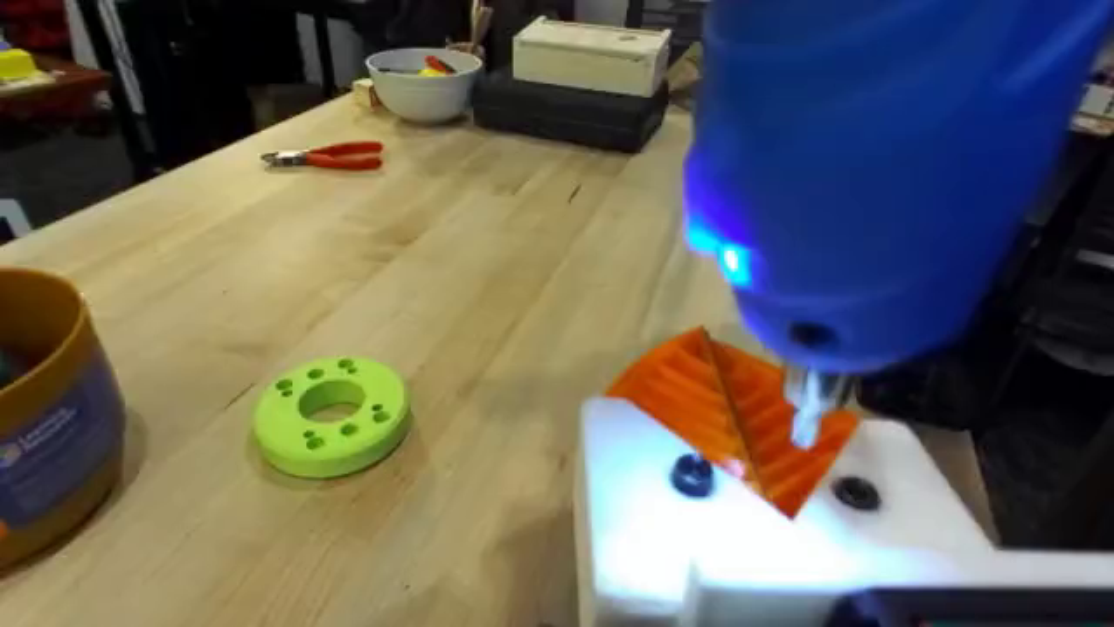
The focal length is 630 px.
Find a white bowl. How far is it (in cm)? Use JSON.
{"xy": [423, 79], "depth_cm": 78.7}
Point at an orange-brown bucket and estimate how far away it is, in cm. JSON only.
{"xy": [42, 418], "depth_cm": 27.8}
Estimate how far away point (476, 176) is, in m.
0.72
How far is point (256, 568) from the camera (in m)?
0.31
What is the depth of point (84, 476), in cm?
31.0
